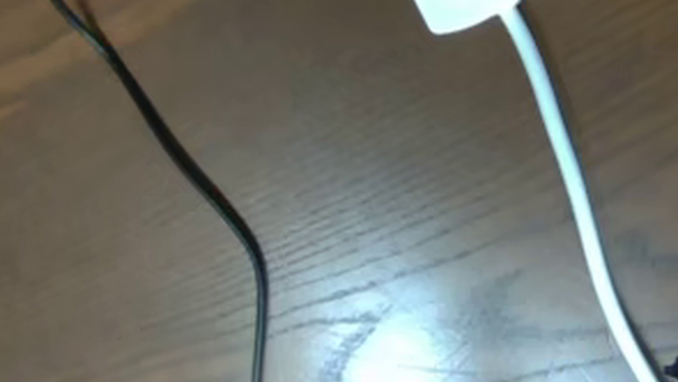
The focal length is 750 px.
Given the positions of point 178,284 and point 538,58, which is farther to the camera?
point 178,284

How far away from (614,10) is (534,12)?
0.033 meters

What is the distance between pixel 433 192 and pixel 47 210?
0.670 feet

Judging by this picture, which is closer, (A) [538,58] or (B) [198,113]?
(A) [538,58]

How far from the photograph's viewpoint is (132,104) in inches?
14.45

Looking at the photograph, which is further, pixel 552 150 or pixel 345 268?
pixel 345 268

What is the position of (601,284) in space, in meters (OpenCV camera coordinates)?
(0.122, 0.043, 0.362)

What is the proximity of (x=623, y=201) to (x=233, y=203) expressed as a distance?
18.5 centimetres

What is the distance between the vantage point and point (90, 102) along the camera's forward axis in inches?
14.53

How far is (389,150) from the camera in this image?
0.358 metres

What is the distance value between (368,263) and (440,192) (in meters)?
0.051

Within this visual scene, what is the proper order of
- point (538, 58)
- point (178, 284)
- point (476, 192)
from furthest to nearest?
point (178, 284)
point (476, 192)
point (538, 58)

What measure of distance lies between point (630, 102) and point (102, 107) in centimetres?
25.0

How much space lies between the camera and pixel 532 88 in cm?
34.0

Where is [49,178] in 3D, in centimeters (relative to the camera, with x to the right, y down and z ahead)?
(-15.4, -0.7, 38.5)

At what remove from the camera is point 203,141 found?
36.8cm

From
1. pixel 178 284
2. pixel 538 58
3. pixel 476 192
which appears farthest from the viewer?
pixel 178 284

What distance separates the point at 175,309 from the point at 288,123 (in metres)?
0.122

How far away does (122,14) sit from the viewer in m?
0.354

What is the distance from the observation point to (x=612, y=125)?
1.121 feet

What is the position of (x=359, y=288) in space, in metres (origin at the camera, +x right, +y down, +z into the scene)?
(0.010, 0.049, 0.381)

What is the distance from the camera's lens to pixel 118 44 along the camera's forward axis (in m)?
0.359

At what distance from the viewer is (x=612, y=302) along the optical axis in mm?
364
